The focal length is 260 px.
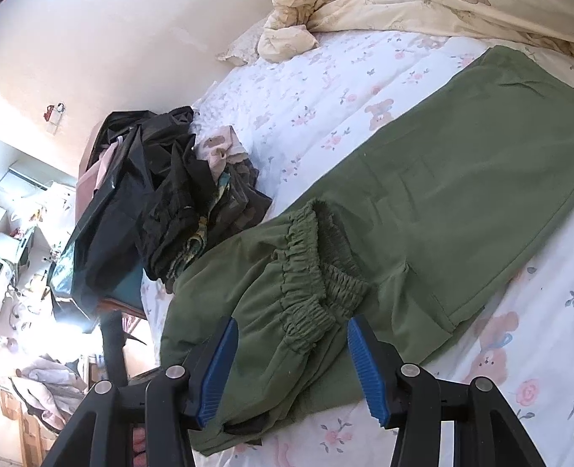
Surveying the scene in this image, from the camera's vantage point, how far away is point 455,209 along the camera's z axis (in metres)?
0.205

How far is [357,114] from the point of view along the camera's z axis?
376 mm

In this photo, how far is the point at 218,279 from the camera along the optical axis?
0.314m

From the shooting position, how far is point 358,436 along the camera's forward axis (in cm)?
18.5

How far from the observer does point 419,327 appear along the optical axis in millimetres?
180

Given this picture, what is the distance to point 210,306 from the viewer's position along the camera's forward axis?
11.65 inches

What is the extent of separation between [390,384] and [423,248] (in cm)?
17.9

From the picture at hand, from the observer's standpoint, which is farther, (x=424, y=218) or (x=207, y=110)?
(x=207, y=110)

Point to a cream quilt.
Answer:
(429, 5)

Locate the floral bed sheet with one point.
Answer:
[556,355]

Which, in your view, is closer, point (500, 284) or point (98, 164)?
point (500, 284)

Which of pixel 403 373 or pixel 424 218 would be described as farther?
pixel 424 218

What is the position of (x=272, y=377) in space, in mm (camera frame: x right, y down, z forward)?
(-15, 132, 212)

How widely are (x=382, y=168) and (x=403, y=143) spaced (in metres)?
0.042

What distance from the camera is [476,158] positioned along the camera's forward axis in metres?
0.205

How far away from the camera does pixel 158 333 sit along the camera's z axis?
51.2 cm

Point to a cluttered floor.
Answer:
(31, 311)

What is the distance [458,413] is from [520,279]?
0.544ft

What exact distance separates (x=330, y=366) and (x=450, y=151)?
260 mm

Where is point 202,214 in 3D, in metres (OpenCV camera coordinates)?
(-0.136, -0.031, 0.403)
